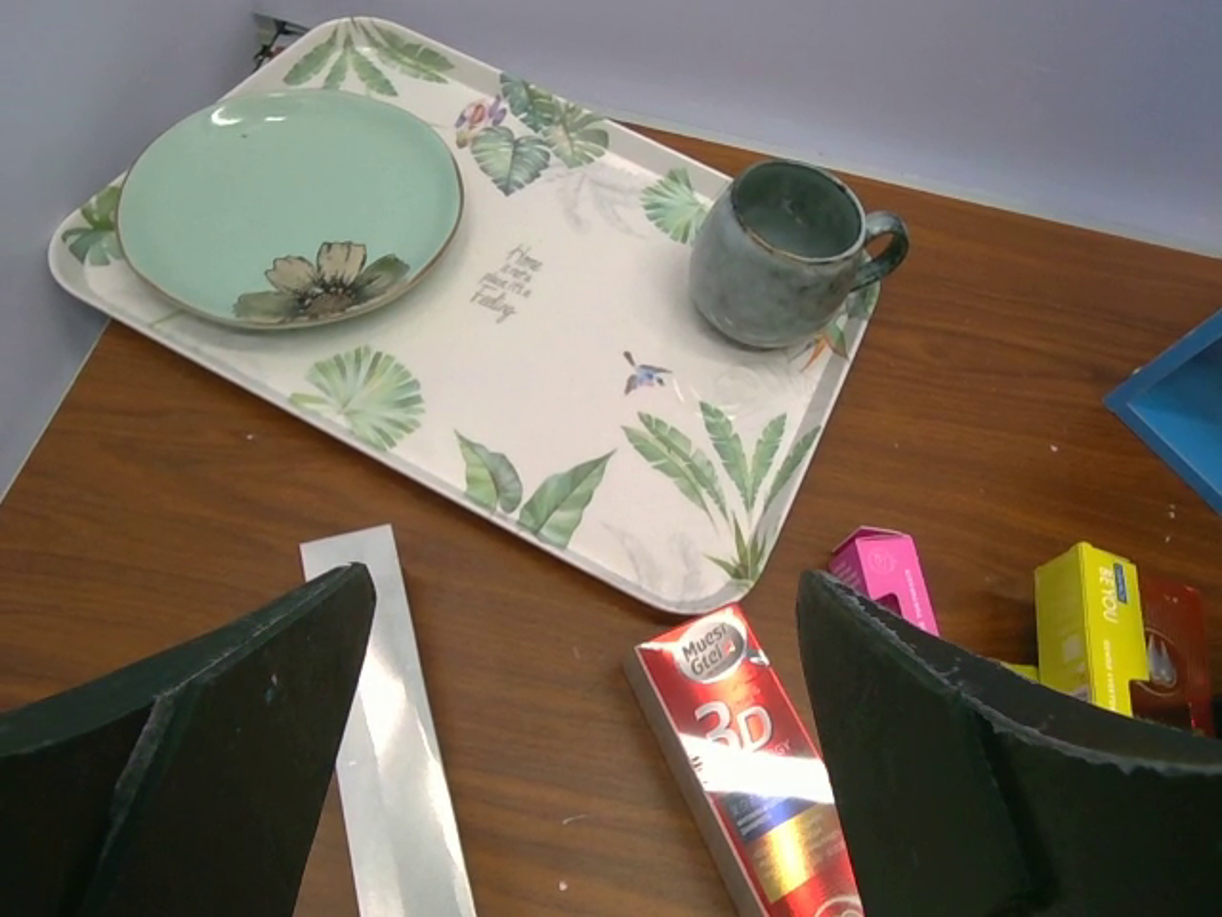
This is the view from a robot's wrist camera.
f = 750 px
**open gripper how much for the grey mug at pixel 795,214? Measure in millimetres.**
about 90 mm

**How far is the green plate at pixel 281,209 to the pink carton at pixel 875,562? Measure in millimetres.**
about 406 mm

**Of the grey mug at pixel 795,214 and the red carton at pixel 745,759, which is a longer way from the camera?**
the grey mug

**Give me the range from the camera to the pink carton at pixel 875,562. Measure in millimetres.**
about 382 mm

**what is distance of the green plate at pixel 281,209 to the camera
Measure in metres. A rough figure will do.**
about 0.46 m

